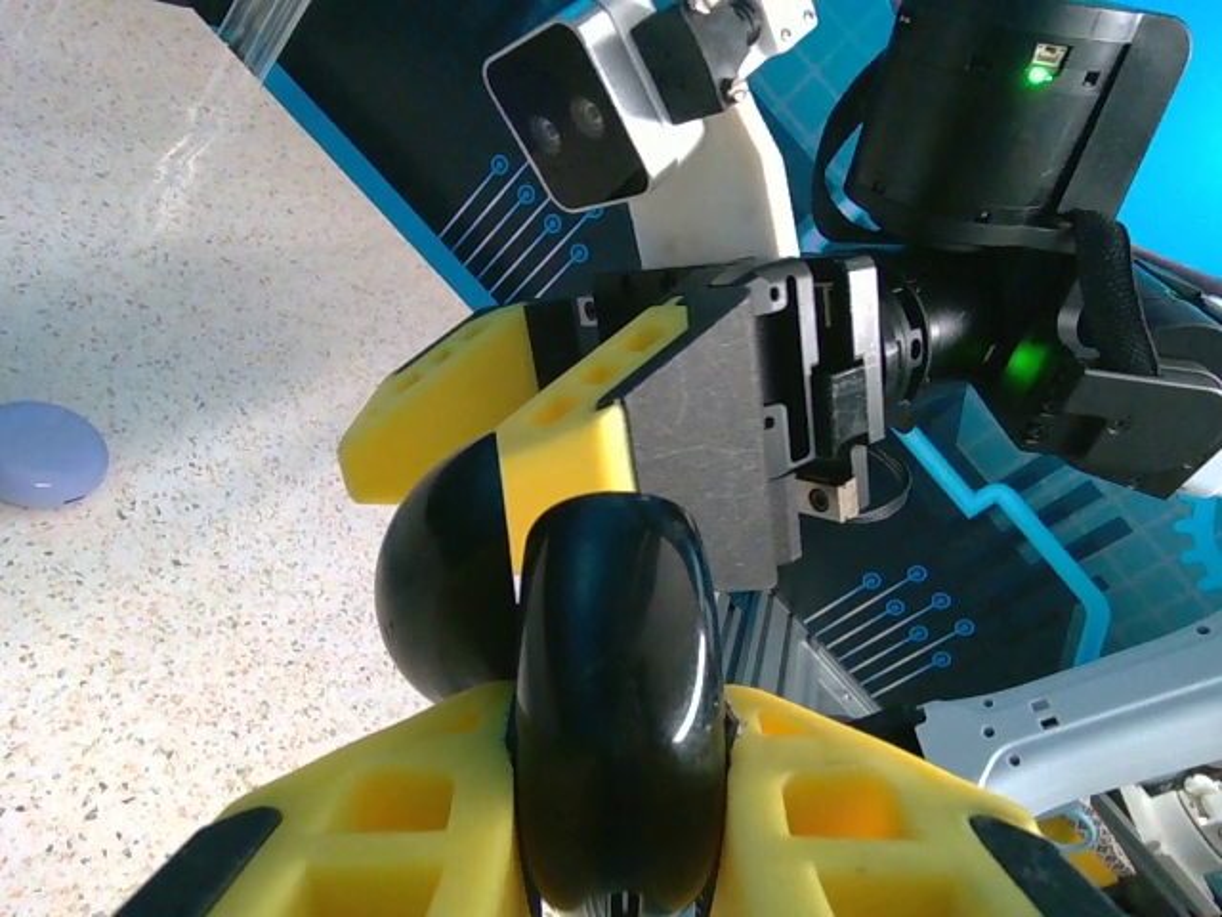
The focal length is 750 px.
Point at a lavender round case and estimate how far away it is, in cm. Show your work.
Pixel: (48, 457)
Endpoints: (54, 405), (54, 509)
Size in pixels = 509 − 405 = 104 px
Physical size ≈ 4.6 cm
Distance from the camera = focal length × physical size ÷ size in pixels = 750 × 4.6 ÷ 104 = 33.2 cm
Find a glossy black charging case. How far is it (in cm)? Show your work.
Pixel: (621, 652)
Endpoints: (514, 700), (724, 700)
Size in pixels = 724 − 514 = 210 px
Physical size ≈ 2.0 cm
Distance from the camera = focal length × physical size ÷ size in pixels = 750 × 2.0 ÷ 210 = 7.1 cm
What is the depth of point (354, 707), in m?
0.356
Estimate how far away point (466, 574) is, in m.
0.117
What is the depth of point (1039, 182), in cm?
18.7
